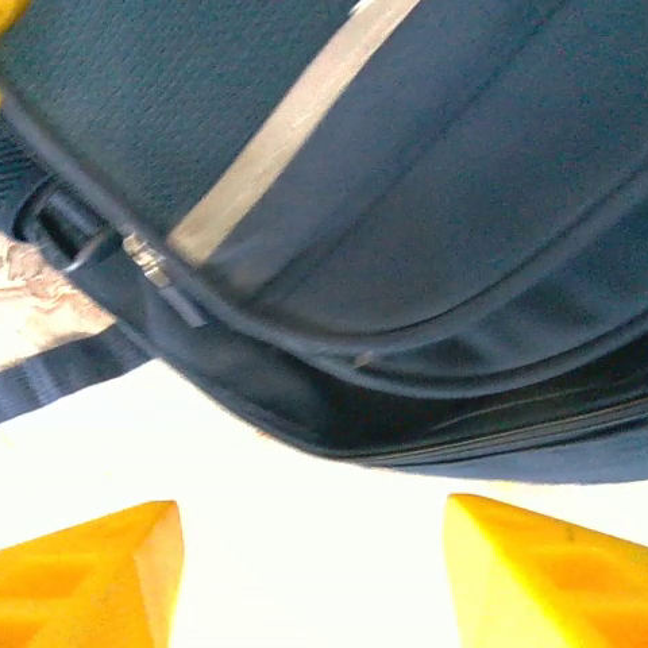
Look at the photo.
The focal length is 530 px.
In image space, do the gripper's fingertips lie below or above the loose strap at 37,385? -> below
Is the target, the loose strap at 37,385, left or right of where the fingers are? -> left
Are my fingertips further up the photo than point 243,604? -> yes
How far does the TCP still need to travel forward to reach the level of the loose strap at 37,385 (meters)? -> about 0.154 meters
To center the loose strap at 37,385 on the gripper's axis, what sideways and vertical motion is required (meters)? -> 0.135 meters left, 0.066 meters down
